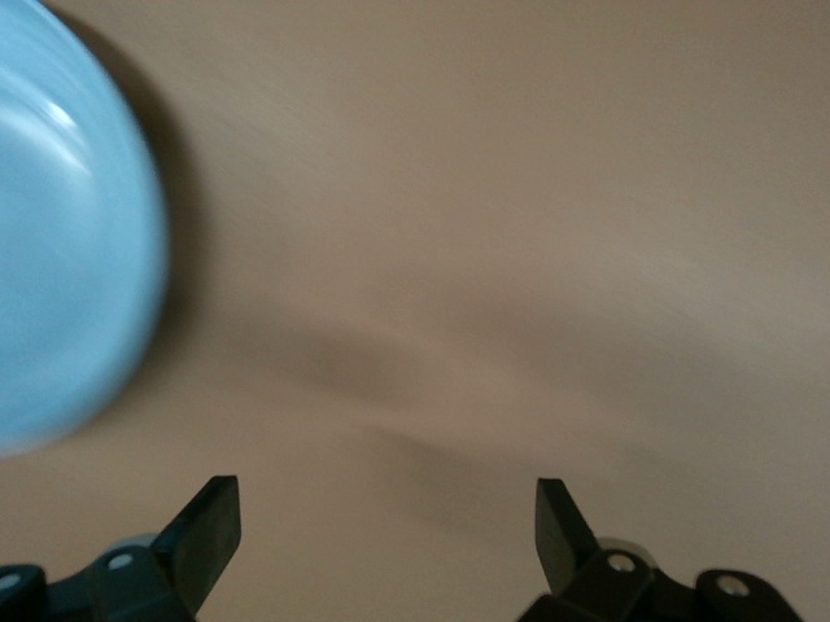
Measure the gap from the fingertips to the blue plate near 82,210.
179 mm.
